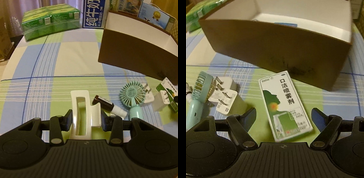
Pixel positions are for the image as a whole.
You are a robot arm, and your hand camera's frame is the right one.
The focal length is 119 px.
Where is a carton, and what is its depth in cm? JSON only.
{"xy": [284, 103], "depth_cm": 18.0}
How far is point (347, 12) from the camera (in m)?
0.271
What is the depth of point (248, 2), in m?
0.351
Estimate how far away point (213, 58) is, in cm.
29.8
